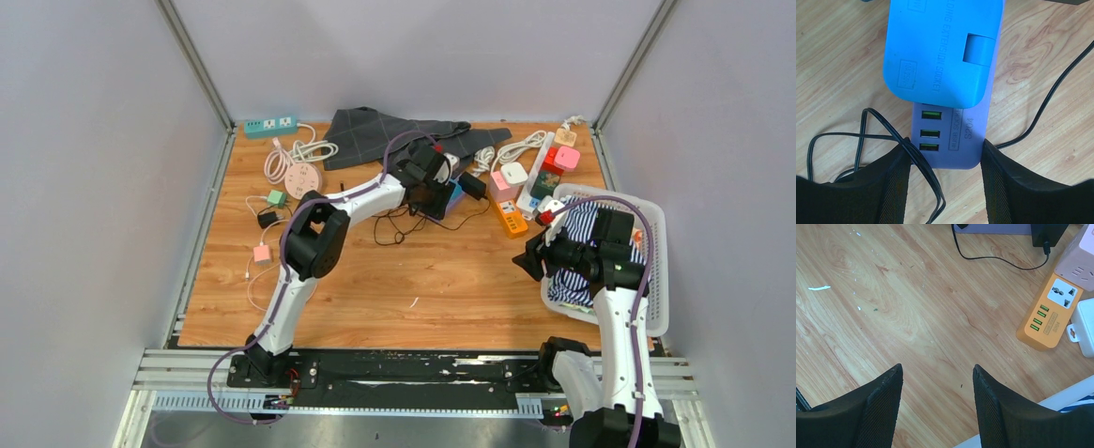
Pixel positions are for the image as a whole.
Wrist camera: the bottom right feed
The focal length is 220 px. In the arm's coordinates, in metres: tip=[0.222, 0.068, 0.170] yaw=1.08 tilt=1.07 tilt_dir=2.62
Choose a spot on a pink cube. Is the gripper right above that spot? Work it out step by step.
Pink cube: at (1081, 264)
Where the gripper would land: (936, 377)
Gap right in the picture: about 0.175 m
Gap up in the picture: about 0.132 m
Picture right, in the arm's axes = (cos(yaw), sin(yaw)) = (cos(1.08), sin(1.08)) = (0.471, 0.882)
Picture up, in the arm's axes = (-sin(yaw), cos(yaw)) = (-0.882, 0.471)
Move = gap right * picture right + gap up * picture up = 0.175 * (0.471, 0.882) + 0.132 * (-0.882, 0.471) = (-0.034, 0.217) m
New position = tip + move = (0.222, 0.068) + (-0.034, 0.217) = (0.188, 0.285) m
Length of the move = sqrt((-0.034)^2 + 0.217^2) = 0.220 m
Lined up (within 0.02 m)? 0.220 >= 0.02, so no
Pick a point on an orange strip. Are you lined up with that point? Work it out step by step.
Orange strip: at (1048, 312)
Where the gripper would land: (936, 377)
Gap right in the picture: about 0.150 m
Gap up in the picture: about 0.085 m
Picture right, in the arm's axes = (cos(yaw), sin(yaw)) = (cos(1.08), sin(1.08)) = (0.471, 0.882)
Picture up, in the arm's axes = (-sin(yaw), cos(yaw)) = (-0.882, 0.471)
Move = gap right * picture right + gap up * picture up = 0.150 * (0.471, 0.882) + 0.085 * (-0.882, 0.471) = (-0.004, 0.172) m
New position = tip + move = (0.222, 0.068) + (-0.004, 0.172) = (0.218, 0.240) m
Length of the move = sqrt((-0.004)^2 + 0.172^2) = 0.172 m
Lined up (within 0.02 m)? 0.172 >= 0.02, so no
